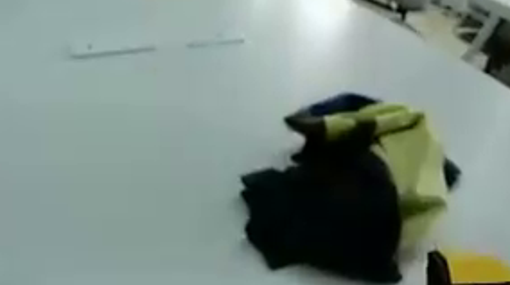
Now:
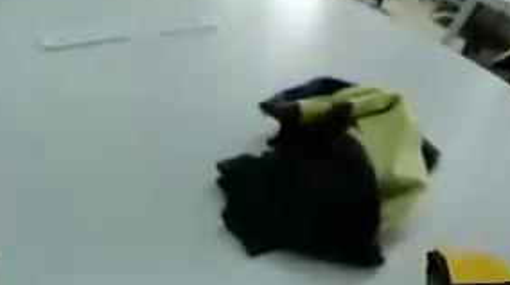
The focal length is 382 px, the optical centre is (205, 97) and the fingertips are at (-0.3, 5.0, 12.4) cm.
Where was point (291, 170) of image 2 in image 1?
[314, 186]
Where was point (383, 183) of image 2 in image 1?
[404, 201]
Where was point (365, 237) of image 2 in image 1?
[385, 254]
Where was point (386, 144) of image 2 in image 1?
[409, 162]
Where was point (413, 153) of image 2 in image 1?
[435, 171]
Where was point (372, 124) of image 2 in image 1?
[395, 142]
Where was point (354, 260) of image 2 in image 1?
[374, 277]
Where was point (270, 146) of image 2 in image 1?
[294, 161]
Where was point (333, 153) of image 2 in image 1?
[357, 170]
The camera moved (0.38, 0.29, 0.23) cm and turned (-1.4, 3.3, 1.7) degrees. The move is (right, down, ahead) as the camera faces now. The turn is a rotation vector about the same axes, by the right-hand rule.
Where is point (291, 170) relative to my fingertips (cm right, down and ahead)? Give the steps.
Same point in image 1: (314, 186)
Lens distortion: small
With the camera's turn undone = (314, 186) rotated by (1.4, -3.3, -1.7) degrees = (292, 172)
Parallax in y = 172 - 170 = 2 px, too small to triangulate
Depth ~ 30.9 cm
Right of the camera ~ 7.2 cm
Down from the camera ~ 6.1 cm
From the fingertips = (right, down, depth) - fingertips = (7.2, 6.1, 30.9) - (-0.3, 5.0, 12.4) = (7.5, 1.1, 18.5) cm
Between the fingers? no
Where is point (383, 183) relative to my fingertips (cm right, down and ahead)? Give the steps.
Same point in image 1: (404, 201)
Lens distortion: too large to triangulate
Depth ~ 27.4 cm
Right of the camera ~ 14.2 cm
Down from the camera ~ 6.8 cm
From the fingertips = (right, down, depth) - fingertips = (14.2, 6.8, 27.4) - (-0.3, 5.0, 12.4) = (14.5, 1.8, 15.0) cm
Between the fingers? no
